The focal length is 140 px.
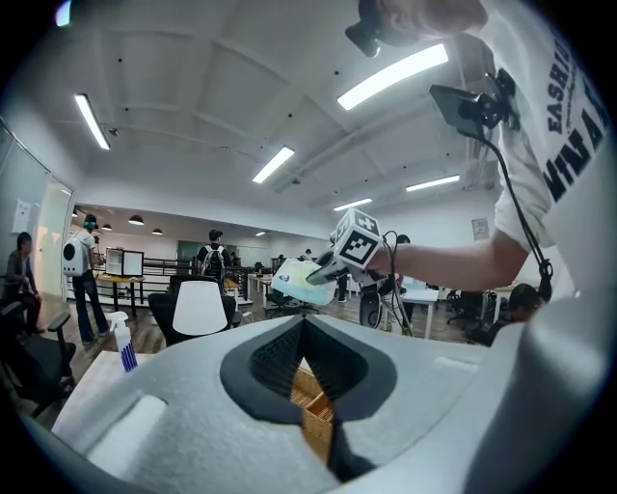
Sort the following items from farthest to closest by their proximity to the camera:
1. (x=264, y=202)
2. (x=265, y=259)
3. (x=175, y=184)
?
(x=265, y=259), (x=264, y=202), (x=175, y=184)

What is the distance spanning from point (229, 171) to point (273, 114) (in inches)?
82.06

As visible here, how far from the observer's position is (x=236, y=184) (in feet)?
11.795

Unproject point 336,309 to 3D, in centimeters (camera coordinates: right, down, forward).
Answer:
(83.0, 169.0, 359.9)

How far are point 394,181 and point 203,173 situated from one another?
15.980ft

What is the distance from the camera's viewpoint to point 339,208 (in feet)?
14.475

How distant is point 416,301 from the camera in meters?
1.474

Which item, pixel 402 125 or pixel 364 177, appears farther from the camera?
pixel 364 177

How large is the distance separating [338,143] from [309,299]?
9.879ft

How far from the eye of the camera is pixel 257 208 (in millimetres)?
3974

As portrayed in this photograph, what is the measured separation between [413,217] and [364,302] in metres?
3.686

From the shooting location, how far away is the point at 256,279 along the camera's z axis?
3.764 meters

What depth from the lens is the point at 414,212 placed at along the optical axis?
12.420 feet

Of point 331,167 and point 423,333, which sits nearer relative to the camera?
point 423,333

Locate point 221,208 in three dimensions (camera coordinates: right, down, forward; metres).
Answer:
(-2.099, -0.902, 3.307)

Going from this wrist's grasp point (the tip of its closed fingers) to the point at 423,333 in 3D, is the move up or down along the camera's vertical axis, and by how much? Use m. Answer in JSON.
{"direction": "down", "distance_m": 1.540}

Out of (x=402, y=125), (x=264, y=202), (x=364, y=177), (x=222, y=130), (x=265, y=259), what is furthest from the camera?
(x=265, y=259)

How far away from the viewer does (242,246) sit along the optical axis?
5.160 m

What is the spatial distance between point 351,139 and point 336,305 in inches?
159.57

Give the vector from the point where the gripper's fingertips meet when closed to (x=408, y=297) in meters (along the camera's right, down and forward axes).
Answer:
(1.312, 0.624, 1.476)

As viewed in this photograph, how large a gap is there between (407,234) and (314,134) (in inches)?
148.14

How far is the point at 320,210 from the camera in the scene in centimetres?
564.3

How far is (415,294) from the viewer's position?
1657 millimetres

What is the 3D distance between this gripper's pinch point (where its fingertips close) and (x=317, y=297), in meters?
0.231

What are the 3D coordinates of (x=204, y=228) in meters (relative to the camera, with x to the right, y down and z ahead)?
(-3.965, -0.662, 5.098)

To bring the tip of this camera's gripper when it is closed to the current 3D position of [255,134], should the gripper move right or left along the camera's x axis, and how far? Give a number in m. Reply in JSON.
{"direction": "left", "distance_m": 1.000}
